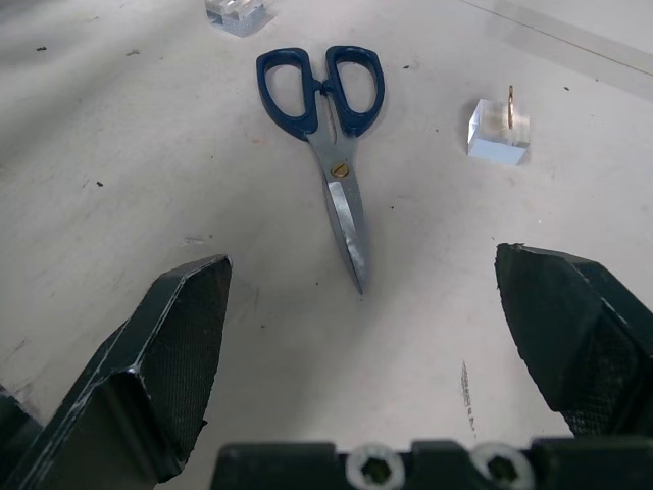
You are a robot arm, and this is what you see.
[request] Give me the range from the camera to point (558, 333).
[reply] Approx. 7.5 cm.
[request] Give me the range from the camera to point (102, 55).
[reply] Approx. 25.5 cm.
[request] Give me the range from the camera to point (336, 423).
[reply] Approx. 15.4 cm.
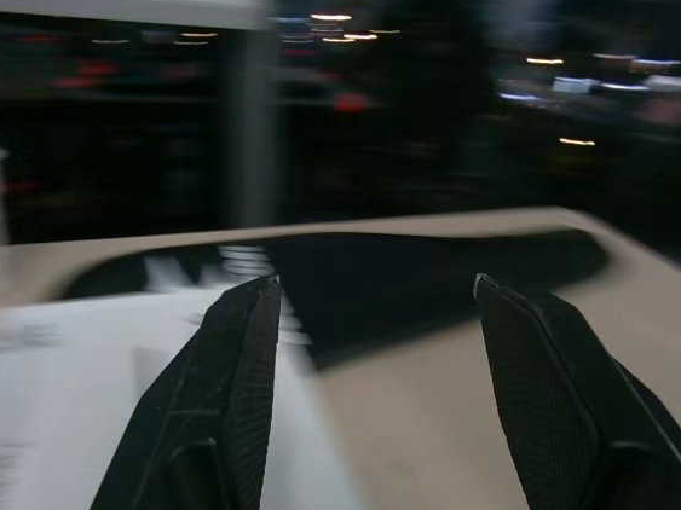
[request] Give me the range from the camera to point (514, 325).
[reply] Approx. 8.2 cm.
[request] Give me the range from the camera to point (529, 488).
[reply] Approx. 7.6 cm.
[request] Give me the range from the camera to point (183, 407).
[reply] Approx. 6.1 cm.
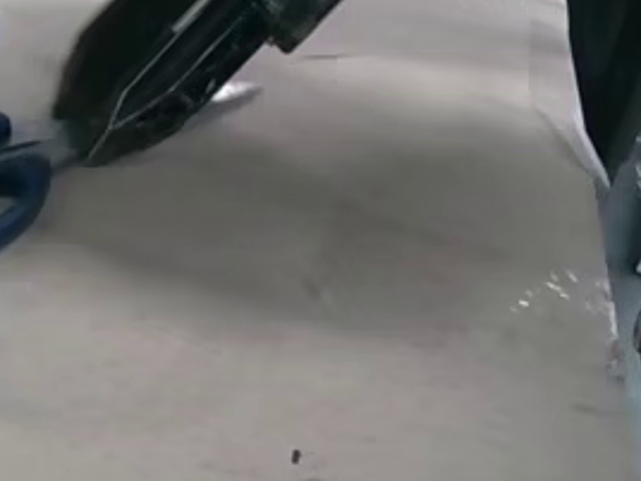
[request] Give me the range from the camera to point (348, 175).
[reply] Approx. 32.4 cm.
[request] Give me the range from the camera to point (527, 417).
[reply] Approx. 26.0 cm.
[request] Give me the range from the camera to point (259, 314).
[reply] Approx. 26.4 cm.
